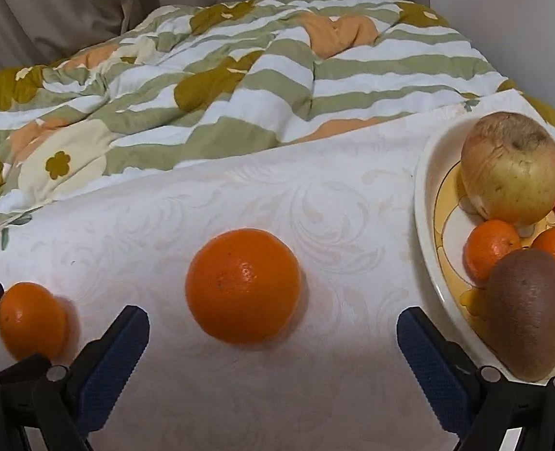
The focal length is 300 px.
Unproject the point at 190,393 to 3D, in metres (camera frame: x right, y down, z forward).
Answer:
(-0.048, 0.094, 0.143)

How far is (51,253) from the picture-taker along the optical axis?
20.3cm

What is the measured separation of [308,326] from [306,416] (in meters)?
0.050

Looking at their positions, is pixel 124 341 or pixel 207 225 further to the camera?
pixel 207 225

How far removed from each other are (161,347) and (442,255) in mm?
175

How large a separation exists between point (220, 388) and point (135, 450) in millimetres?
73

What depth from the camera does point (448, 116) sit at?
231mm

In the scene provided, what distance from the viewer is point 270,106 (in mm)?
439

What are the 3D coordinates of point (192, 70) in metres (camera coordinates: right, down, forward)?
(-0.199, -0.366, 0.616)

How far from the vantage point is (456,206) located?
0.561 ft

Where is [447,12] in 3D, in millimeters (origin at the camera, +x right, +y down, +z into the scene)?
(644, -800, 764)

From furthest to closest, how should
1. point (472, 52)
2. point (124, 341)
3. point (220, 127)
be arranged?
point (472, 52)
point (220, 127)
point (124, 341)

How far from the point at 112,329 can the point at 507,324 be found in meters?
0.154

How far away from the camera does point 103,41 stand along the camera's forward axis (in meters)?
0.896

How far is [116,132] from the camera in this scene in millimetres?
536

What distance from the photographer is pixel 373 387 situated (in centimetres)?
13.3

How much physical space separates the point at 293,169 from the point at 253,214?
45 millimetres

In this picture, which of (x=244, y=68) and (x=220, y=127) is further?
(x=244, y=68)

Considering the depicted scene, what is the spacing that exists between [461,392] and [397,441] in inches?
3.52

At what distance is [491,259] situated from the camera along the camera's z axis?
12.6cm

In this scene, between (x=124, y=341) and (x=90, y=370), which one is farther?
(x=124, y=341)

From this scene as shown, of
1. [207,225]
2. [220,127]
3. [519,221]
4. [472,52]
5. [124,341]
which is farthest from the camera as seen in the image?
[472,52]

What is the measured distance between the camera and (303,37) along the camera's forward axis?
0.565 m
